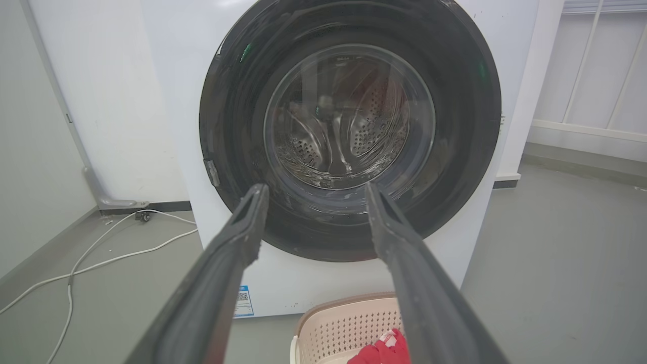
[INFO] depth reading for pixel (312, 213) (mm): 491
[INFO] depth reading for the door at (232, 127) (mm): 399
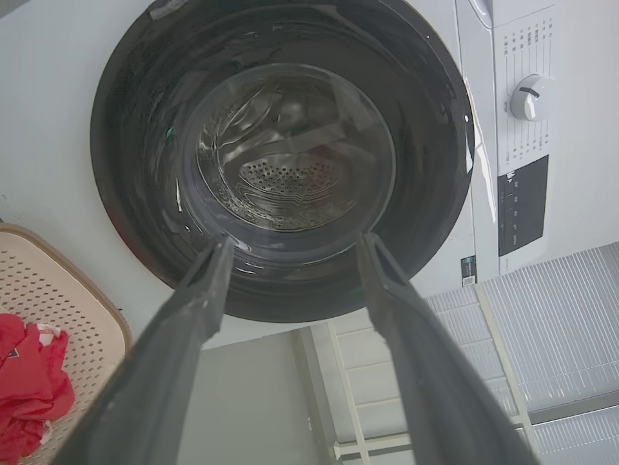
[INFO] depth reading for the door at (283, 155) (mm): 487
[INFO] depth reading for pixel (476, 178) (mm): 468
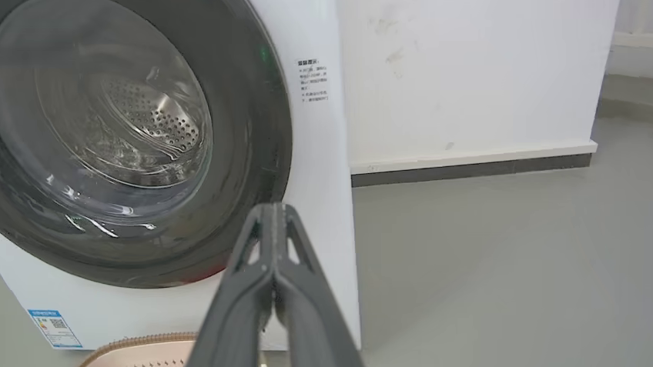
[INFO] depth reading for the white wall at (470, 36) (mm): 980
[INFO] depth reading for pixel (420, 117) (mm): 1080
